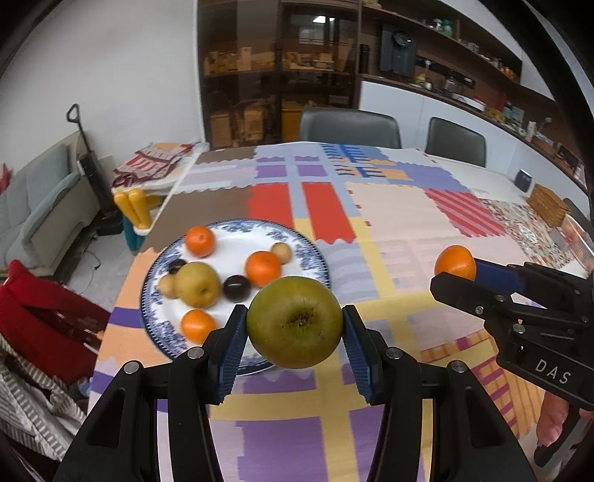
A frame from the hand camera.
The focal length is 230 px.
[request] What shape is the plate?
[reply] round
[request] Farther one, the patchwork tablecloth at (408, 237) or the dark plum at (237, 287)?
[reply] the patchwork tablecloth
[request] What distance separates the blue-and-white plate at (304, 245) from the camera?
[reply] 11.3 inches
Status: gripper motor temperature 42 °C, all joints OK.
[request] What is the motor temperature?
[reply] 42 °C
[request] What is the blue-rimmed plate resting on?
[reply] the patterned tablecloth
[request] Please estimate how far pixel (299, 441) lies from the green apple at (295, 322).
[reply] 5.1 inches
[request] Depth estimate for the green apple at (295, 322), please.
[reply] 4.0 inches
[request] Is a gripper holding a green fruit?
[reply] Yes, a gripper is holding a green fruit.
